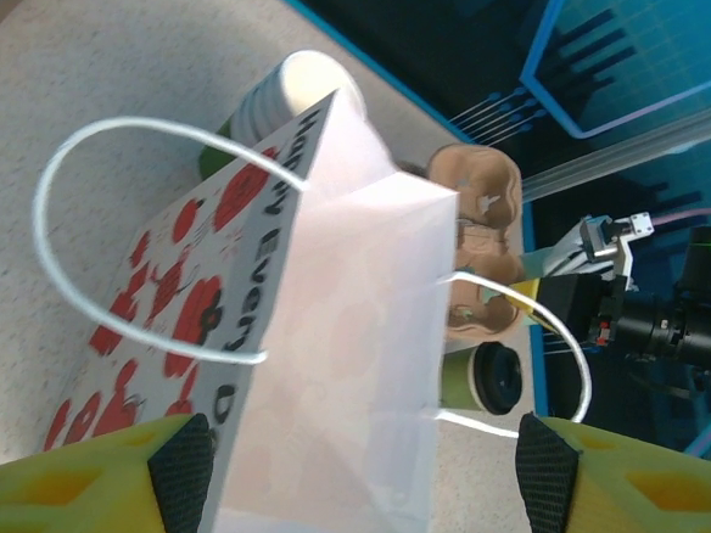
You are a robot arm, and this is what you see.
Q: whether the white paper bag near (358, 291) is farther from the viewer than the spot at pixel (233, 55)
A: no
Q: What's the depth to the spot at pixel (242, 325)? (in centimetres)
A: 19.8 cm
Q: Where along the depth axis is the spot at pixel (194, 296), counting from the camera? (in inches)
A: 10.1 in
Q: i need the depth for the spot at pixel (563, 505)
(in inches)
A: 2.9 in
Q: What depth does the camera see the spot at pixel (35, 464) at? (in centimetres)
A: 6.9 cm
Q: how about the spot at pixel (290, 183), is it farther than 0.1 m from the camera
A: yes
